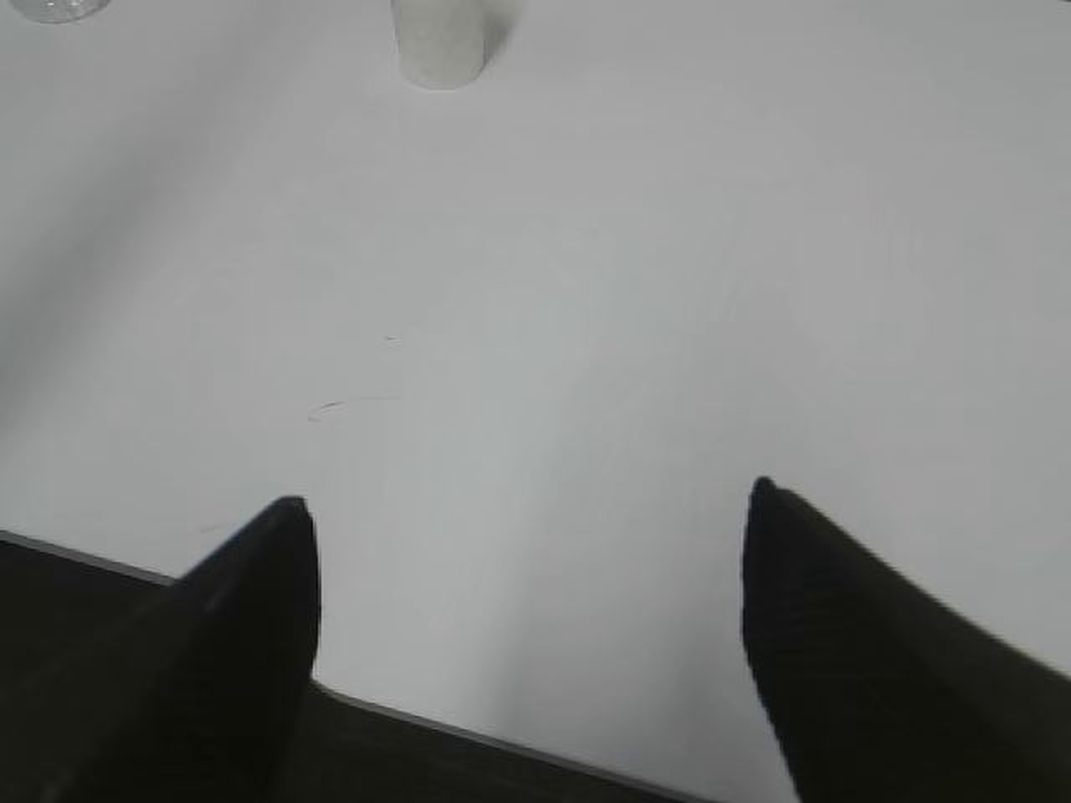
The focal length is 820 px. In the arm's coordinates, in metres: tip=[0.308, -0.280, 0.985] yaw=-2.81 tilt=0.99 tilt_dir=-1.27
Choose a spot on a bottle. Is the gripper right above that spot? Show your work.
Bottle: at (440, 32)
Going straight down, the gripper lands at: (499, 756)
Gap right in the image: about -0.037 m
Gap up in the image: about 0.389 m
Image right, in the arm's axes = (cos(yaw), sin(yaw)) = (cos(-2.81), sin(-2.81)) = (-0.946, -0.326)
Image up, in the arm's axes = (-sin(yaw), cos(yaw)) = (0.326, -0.946)
Move = gap right * image right + gap up * image up = -0.037 * (-0.946, -0.326) + 0.389 * (0.326, -0.946) = (0.162, -0.356) m
Target = tip + move = (0.308, -0.280) + (0.162, -0.356) = (0.470, -0.636) m
Length of the move = sqrt(0.162^2 + (-0.356)^2) = 0.391 m
Lined up (within 0.02 m)? 0.391 >= 0.02, so no
